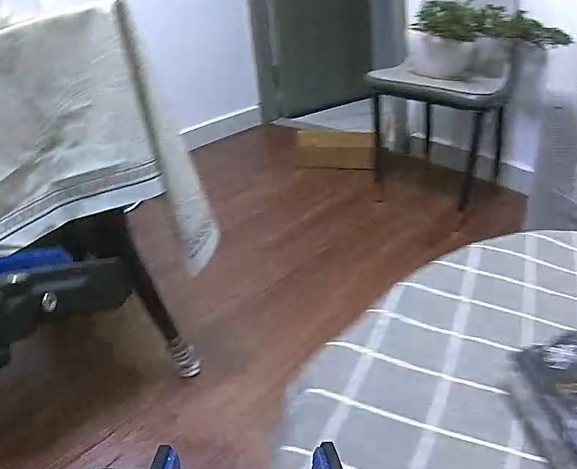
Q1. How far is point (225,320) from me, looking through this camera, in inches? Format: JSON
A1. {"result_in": 40.8}

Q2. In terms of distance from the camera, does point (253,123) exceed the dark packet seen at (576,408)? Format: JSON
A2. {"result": true}

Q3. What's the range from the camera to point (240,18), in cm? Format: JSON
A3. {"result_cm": 214.1}

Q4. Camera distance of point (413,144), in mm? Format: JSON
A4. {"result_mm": 1851}

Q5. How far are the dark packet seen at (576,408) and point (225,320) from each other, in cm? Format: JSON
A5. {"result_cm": 93.5}

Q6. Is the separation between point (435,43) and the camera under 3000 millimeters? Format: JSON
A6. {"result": true}

